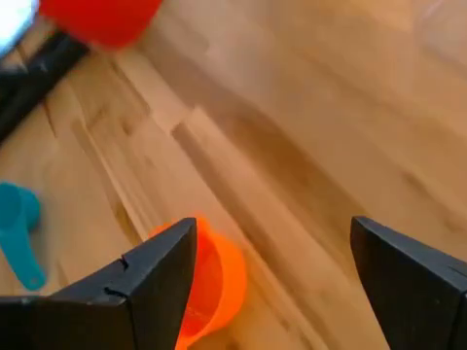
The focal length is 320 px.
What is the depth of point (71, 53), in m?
0.45
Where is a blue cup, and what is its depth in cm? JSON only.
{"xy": [13, 218], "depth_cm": 37.1}
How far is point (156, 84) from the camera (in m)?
0.38
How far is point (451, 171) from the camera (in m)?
0.23
